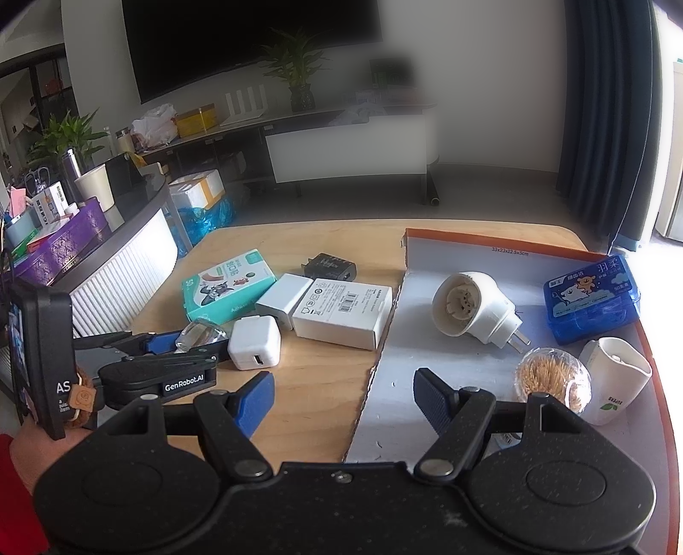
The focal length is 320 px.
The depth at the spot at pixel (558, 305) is 0.222 m.
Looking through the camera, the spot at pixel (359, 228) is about 0.422 m away.
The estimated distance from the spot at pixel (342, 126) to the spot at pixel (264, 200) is 0.674 m.
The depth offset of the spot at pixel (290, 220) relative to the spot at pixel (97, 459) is 1.287 m.
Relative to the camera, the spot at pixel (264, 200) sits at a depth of 1.541 m.
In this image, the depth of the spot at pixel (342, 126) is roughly 1.012 m.
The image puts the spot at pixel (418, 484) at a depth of 0.052 m.
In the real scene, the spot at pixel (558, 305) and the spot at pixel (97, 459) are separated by 0.294 m, point to point.
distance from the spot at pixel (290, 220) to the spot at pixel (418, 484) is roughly 1.359 m
